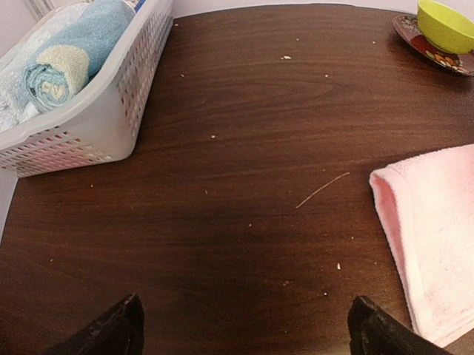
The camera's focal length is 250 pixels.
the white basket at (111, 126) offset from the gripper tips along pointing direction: 110mm.
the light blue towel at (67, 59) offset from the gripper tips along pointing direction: 79mm.
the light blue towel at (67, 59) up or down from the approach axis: Up.
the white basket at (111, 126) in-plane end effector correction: 104mm to the left, 57mm up.
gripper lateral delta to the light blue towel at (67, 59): 116mm to the left.
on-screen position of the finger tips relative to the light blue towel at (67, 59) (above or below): Below.
